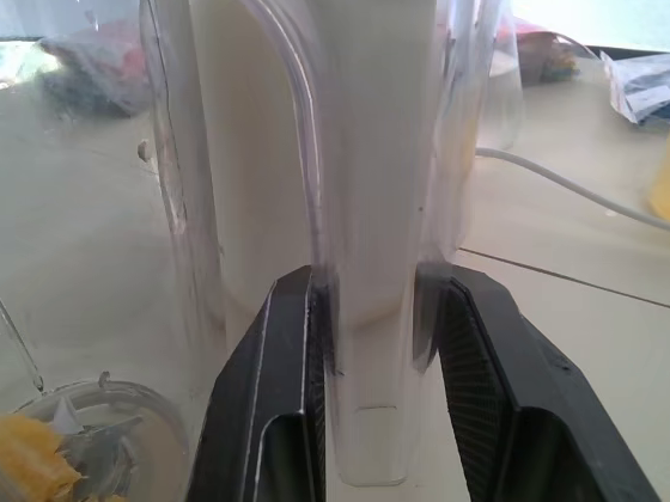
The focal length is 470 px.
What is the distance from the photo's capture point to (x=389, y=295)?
0.081 meters

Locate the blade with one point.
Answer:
(95,445)

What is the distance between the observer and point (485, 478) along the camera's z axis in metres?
0.066

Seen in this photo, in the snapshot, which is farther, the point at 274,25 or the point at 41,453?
the point at 41,453

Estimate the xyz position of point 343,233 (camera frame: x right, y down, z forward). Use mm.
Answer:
(2, -3, 80)

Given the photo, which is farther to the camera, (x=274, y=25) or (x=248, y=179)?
(x=248, y=179)

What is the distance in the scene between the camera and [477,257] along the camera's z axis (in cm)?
25.9

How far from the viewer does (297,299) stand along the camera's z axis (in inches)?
3.16

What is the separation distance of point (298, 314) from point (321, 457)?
22mm

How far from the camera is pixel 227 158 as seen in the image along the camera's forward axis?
10.2 cm

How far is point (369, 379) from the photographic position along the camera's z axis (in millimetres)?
91

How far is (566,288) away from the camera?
238 mm

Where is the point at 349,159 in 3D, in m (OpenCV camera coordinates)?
(0.002, -0.015, 0.075)

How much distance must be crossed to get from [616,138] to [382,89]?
36.1 cm

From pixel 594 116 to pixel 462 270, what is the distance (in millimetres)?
379

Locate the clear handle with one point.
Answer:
(375, 147)

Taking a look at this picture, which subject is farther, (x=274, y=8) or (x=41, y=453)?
(x=41, y=453)

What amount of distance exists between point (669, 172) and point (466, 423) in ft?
0.853

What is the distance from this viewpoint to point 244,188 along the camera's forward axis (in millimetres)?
103
